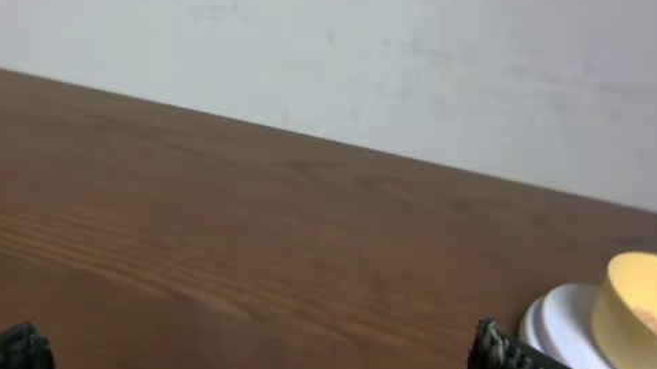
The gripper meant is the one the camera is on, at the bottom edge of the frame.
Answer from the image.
How much does the wrist need to advance for the fingertips to be even with the pale yellow bowl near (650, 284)?

Roughly 0.188 m.

How much more must the gripper move forward for its fingers to be level with the white scale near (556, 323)?

Roughly 0.168 m.

Determine if the white scale is positioned left of the end effector. Answer yes or no.

No.

left shift needed to align gripper with the pale yellow bowl? Answer yes or no.

No.

